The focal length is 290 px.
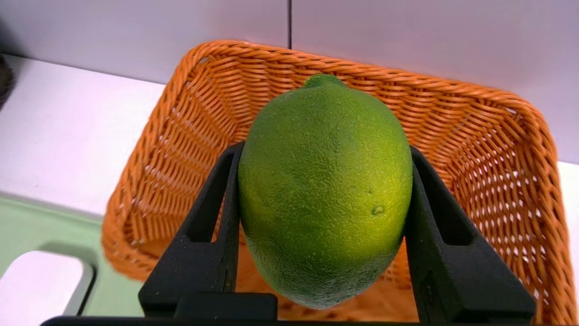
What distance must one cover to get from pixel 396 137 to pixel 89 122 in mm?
352

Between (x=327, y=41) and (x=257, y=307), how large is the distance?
0.225 metres

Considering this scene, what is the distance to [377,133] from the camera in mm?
89

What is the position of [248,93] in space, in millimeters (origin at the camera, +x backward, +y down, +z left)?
(-285, -70, 42)

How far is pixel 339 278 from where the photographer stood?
90 millimetres

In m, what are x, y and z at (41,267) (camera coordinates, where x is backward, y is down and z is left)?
(-0.234, 0.083, 0.202)

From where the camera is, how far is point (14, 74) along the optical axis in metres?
0.355

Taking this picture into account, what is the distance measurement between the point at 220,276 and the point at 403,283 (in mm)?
219

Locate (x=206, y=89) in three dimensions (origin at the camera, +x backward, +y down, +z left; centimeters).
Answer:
(-26.4, -6.8, 7.7)

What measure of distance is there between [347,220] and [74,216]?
298 mm

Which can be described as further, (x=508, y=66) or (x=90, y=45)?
(x=90, y=45)

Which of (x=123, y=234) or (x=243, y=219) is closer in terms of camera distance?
(x=243, y=219)

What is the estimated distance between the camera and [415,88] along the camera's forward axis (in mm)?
243

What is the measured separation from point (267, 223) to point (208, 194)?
0.025 m

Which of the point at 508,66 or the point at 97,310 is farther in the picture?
the point at 97,310

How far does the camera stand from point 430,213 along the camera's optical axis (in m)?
0.089

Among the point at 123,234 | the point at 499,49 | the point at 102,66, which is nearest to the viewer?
the point at 123,234

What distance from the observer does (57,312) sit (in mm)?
219

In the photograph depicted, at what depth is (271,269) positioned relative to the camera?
0.323 ft

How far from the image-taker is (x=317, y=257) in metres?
0.086

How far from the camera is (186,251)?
0.080 m

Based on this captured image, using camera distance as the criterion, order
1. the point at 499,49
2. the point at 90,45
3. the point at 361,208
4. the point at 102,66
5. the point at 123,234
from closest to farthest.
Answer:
the point at 361,208 < the point at 123,234 < the point at 499,49 < the point at 90,45 < the point at 102,66

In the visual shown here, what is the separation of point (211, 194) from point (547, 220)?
21.9 centimetres
